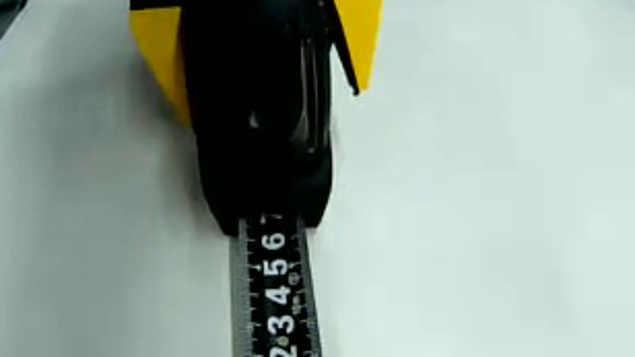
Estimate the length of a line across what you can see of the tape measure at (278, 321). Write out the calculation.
Physical size ≈ 2.5 cm
Opposite edges: (236, 327), (316, 317)
Size in the image = √((316 − 236)² + (327 − 317)²) = 81 px
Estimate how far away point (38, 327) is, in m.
0.141
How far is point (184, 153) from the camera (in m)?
0.198
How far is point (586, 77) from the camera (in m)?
0.226
